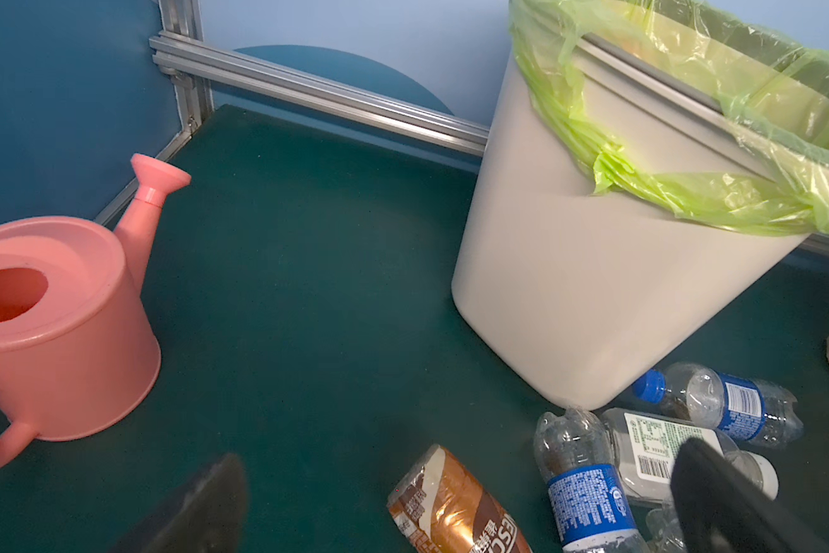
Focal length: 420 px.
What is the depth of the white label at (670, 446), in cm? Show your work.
Physical span ≈ 5.3 cm
Edges: (664, 483), (675, 422)
Span in the image = sqrt((675 - 664)^2 + (483 - 422)^2) = 62 px
Depth = focal length * physical span / span in the image = 420 * 5.3 / 62 = 35.9 cm
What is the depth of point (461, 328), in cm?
44.4
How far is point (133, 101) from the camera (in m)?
0.49
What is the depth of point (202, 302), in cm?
38.9
